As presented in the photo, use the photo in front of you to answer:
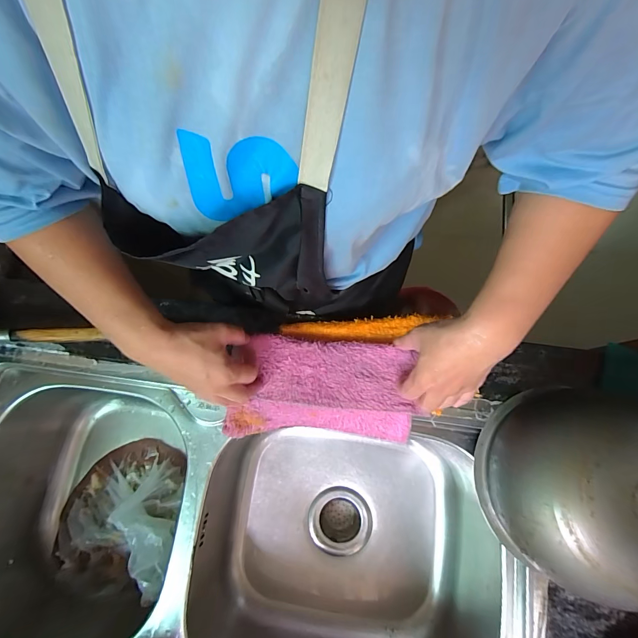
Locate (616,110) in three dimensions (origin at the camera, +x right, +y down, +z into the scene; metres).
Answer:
(0.193, -0.134, 0.234)

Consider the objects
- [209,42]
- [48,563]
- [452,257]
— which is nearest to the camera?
[209,42]

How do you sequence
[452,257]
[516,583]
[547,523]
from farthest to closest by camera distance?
1. [452,257]
2. [516,583]
3. [547,523]

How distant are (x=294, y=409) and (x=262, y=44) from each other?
39.0cm

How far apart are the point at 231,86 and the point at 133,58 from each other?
0.05 metres

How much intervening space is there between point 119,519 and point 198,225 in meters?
0.50

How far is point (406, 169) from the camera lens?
221 millimetres

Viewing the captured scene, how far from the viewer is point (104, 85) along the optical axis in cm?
18.9

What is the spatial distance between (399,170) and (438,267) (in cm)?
107.0

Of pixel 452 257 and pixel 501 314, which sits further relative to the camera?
pixel 452 257

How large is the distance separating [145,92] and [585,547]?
49.7cm

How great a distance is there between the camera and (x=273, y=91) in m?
0.19

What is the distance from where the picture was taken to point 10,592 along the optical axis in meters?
0.48

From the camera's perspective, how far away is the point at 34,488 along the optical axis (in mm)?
554

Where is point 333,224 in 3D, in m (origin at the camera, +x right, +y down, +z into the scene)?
(0.010, -0.066, 0.252)

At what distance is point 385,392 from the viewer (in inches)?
18.13

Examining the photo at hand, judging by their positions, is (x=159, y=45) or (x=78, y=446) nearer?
(x=159, y=45)

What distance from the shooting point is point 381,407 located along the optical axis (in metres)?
0.46

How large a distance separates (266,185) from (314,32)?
86mm

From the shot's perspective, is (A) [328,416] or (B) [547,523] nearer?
(B) [547,523]

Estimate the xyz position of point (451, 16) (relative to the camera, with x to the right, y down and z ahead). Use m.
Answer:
(0.059, -0.135, 0.162)

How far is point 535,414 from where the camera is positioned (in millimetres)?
427

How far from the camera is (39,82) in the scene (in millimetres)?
196
